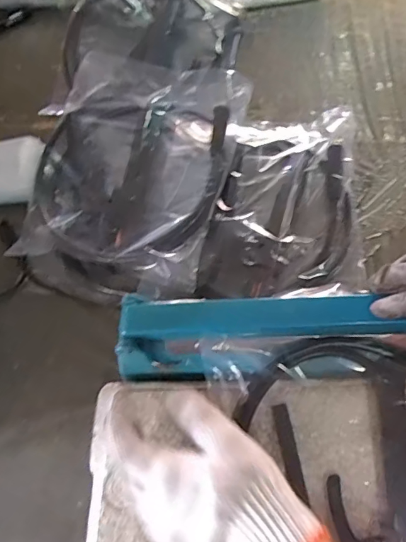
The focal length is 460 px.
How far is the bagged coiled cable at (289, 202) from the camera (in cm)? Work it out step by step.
Edges: (266, 121), (266, 296)
True size ~ 20.9 cm
Apparent size = 296 - 121 = 175 px
Depth = focal length * true size / apparent size = 460 * 20.9 / 175 = 54.9 cm
